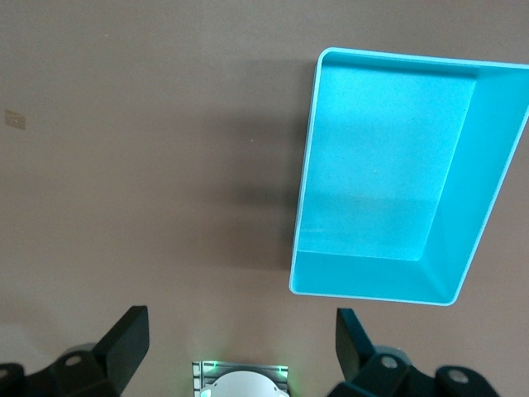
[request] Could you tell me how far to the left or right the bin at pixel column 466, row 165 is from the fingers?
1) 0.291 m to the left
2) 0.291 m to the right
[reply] 2
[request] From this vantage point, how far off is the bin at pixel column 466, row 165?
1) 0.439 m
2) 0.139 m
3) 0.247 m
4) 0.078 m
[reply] 1
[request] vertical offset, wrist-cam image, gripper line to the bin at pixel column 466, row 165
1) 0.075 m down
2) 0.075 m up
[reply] 2
